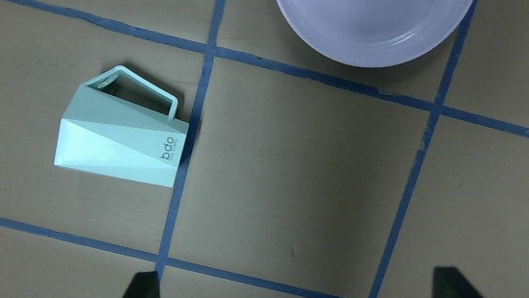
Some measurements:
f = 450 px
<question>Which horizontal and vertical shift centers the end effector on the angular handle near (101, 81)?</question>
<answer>left: 16.7 centimetres / up: 6.3 centimetres</answer>
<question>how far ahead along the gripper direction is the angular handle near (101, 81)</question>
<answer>approx. 27.8 centimetres</answer>
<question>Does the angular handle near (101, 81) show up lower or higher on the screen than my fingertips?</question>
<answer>higher</answer>
